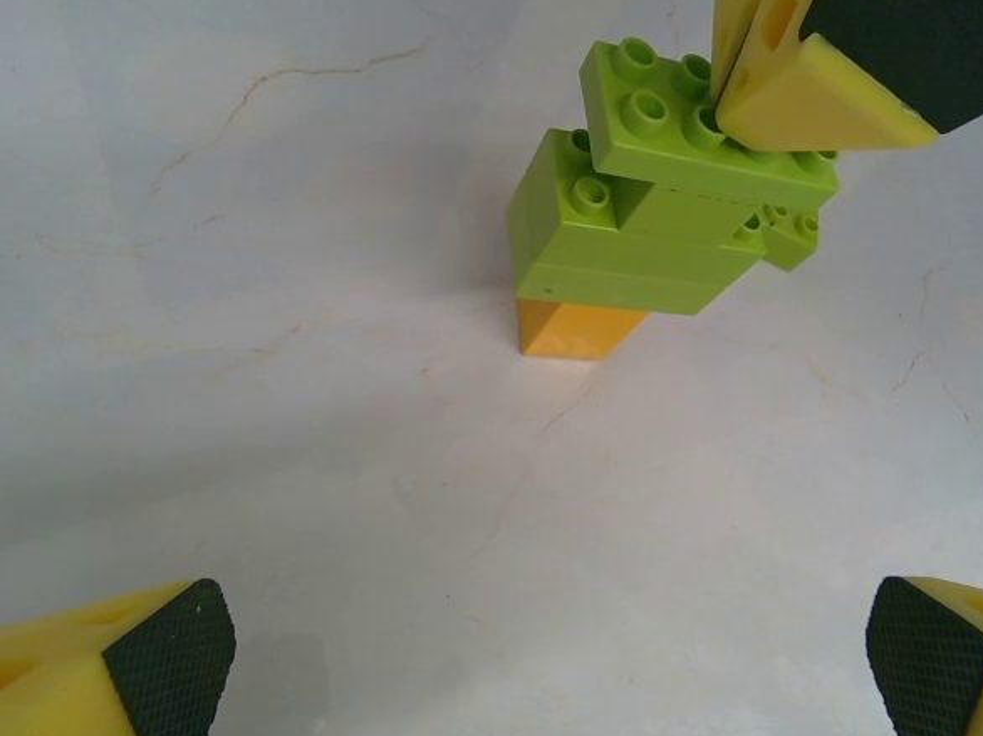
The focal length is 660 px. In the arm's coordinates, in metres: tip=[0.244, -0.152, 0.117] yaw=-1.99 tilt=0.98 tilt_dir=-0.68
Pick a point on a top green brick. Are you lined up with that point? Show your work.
Top green brick: pixel (707, 123)
Spot straight below the gripper: (411, 661)
Offset right in the image: about 0.036 m
Offset up in the image: about 0.103 m
Image right, in the arm's axes = (cos(yaw), sin(yaw)) = (cos(-1.99), sin(-1.99)) = (-0.407, -0.913)
Image up, in the arm's axes = (-sin(yaw), cos(yaw)) = (0.913, -0.407)
Move = offset right * image right + offset up * image up = 0.036 * (-0.407, -0.913) + 0.103 * (0.913, -0.407) = (0.079, -0.075) m
Target = tip + move = (0.244, -0.152) + (0.079, -0.075) = (0.323, -0.227) m
Distance to move = sqrt(0.079^2 + (-0.075)^2) = 0.109 m
Lined up (within 0.02 m)? 0.109 >= 0.02, so no
